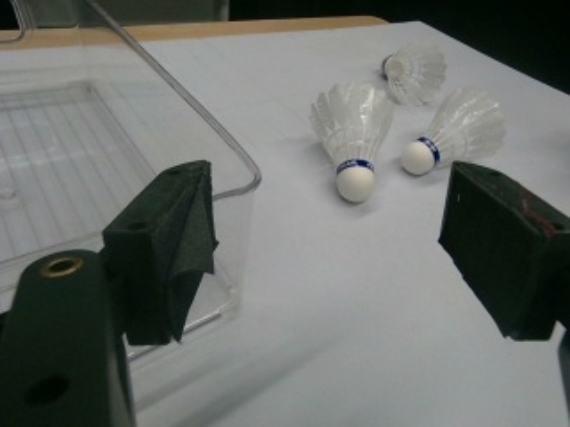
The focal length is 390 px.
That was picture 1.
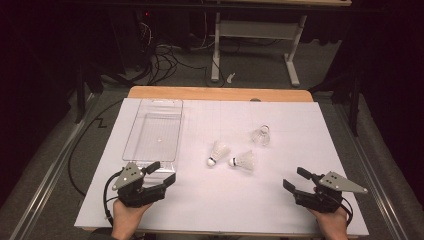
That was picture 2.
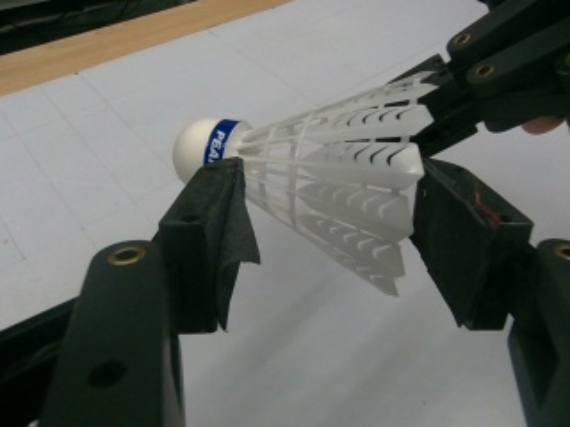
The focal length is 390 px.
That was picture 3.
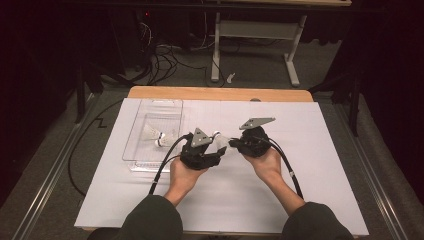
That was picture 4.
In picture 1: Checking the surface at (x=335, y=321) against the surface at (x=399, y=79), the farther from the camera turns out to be the surface at (x=399, y=79).
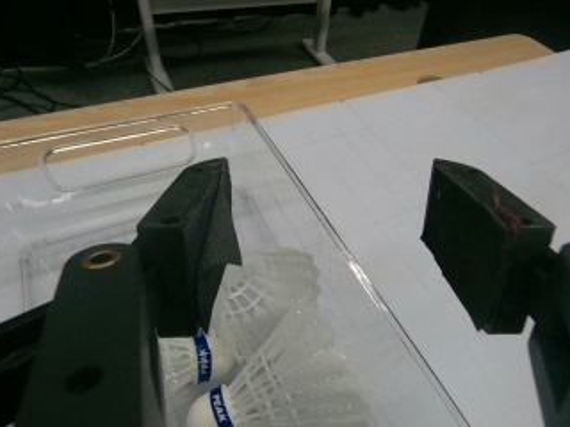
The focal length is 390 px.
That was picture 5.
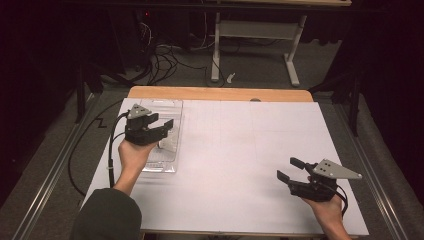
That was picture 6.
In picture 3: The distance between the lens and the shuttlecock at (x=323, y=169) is 10 cm.
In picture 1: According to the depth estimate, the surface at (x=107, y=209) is 23 cm from the camera.
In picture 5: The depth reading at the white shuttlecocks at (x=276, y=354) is 17 cm.
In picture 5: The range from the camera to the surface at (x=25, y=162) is 22 cm.
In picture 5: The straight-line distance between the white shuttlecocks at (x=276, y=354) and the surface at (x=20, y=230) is 20 cm.
